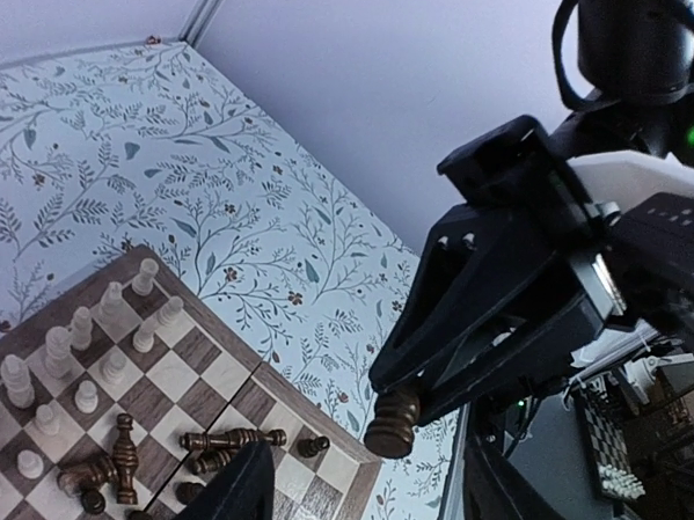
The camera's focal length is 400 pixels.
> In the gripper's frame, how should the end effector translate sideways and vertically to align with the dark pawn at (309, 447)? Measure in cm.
4.5 to the left and 16.2 down
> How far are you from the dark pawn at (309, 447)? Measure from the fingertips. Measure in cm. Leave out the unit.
21.1
